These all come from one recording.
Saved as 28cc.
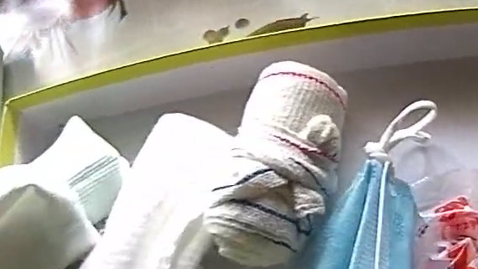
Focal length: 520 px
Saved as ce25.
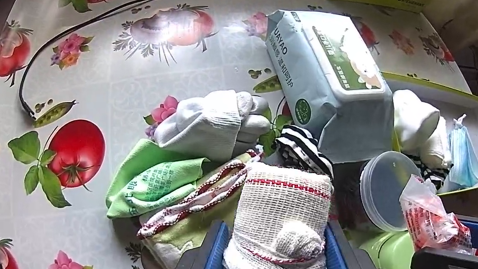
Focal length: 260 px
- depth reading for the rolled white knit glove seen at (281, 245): 9.4 cm
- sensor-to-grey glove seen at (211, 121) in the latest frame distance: 19.0 cm
